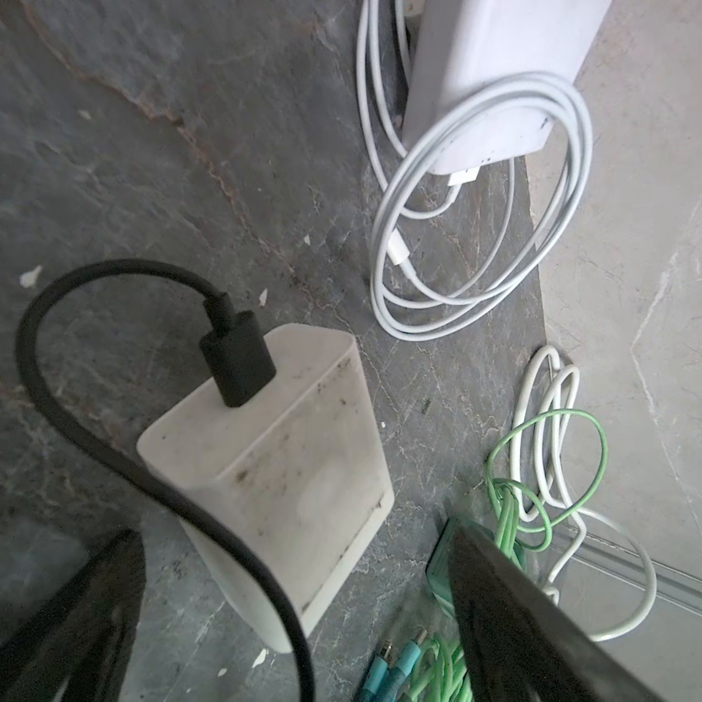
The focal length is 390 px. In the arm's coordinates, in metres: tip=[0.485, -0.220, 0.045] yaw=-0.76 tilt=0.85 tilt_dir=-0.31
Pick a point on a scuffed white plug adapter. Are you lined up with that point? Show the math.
Scuffed white plug adapter: at (271, 463)
Going straight down, the gripper lands at: (294, 559)
Error right in the picture ≈ -0.008 m
Error up in the picture ≈ 0.026 m
Picture right, in the arm's axes = (cos(yaw), sin(yaw)) = (cos(-0.76), sin(-0.76)) = (0.725, -0.689)
Picture up, in the arm's axes = (-sin(yaw), cos(yaw)) = (0.689, 0.725)
Move = error right × picture right + error up × picture up = -0.008 × (0.725, -0.689) + 0.026 × (0.689, 0.725) = (0.012, 0.024) m
New position = tip + move = (0.485, -0.220) + (0.012, 0.024) = (0.497, -0.196) m
Length of the move = √(0.012² + 0.024²) = 0.027 m
Lined up (within 0.02 m)? 0.027 ≥ 0.02, so no
